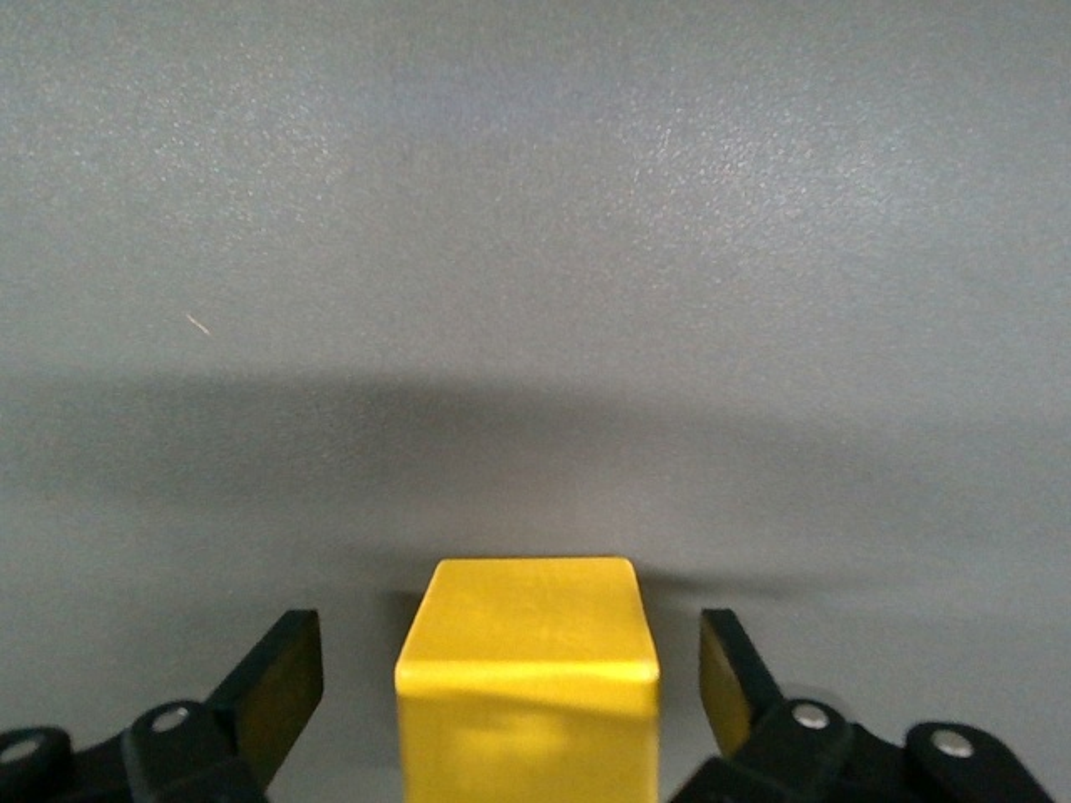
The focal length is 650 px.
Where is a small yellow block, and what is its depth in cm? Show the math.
Position in the image: (526, 673)
Edges: (395, 680), (658, 680)
Size in pixels = 658 − 395 = 263 px
Actual size ≈ 4.5 cm
Depth = focal length × actual size / size in pixels = 650 × 4.5 / 263 = 11.1 cm
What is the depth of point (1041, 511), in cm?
16.1
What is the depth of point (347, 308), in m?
0.15
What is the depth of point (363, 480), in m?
0.16
